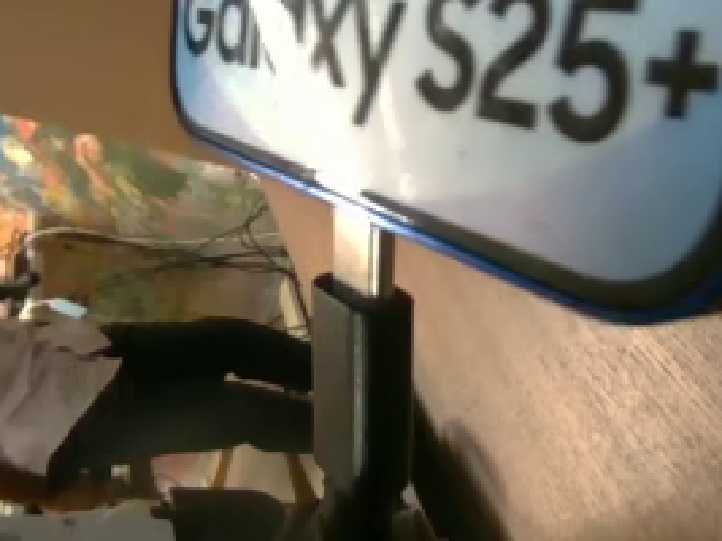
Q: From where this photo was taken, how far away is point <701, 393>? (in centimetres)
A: 35 centimetres.
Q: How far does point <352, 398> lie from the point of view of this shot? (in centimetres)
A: 8 centimetres.
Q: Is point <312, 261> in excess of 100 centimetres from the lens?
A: No.
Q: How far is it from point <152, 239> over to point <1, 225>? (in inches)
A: 16 inches.
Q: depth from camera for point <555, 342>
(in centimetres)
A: 43 centimetres.
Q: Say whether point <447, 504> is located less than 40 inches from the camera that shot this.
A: Yes.
